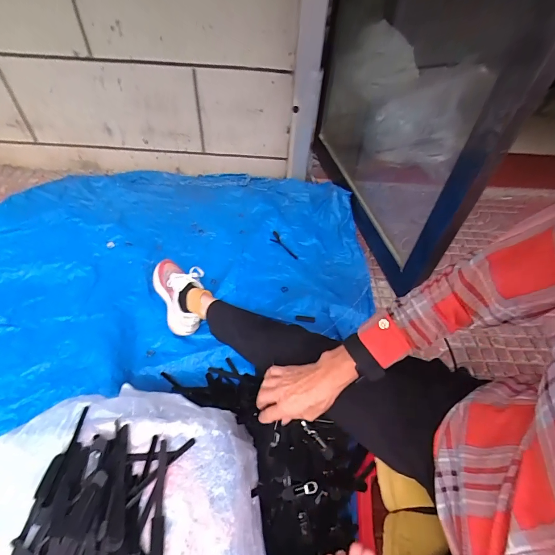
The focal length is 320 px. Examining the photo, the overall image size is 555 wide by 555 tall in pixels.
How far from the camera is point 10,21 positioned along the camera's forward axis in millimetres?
1009

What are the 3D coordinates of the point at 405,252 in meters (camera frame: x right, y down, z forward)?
(0.455, -0.089, 1.126)

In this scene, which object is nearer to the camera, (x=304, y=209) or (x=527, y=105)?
(x=527, y=105)

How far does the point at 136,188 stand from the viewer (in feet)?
4.100

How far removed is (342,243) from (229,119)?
0.632m

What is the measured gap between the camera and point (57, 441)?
18.34 inches

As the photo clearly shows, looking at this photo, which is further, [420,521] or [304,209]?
[304,209]

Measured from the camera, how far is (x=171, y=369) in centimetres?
80.4

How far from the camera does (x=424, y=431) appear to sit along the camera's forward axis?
521 mm

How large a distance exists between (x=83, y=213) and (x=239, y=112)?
678 mm

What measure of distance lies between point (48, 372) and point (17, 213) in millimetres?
631

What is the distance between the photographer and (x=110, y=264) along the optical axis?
3.415ft

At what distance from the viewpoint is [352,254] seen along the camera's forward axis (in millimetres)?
1089

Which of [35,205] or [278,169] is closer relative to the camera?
[35,205]

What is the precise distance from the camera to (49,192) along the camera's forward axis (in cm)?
117.6

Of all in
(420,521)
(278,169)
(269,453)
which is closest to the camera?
(420,521)

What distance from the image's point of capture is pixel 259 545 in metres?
0.460

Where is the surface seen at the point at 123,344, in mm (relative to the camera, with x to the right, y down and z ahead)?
(-409, 177, 843)

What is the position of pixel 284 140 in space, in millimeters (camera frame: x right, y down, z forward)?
(28, -546, 1264)

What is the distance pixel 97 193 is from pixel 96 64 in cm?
42.6

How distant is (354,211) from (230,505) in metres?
1.003

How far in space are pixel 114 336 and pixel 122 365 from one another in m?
0.096

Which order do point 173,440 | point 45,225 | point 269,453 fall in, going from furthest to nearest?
point 45,225
point 269,453
point 173,440
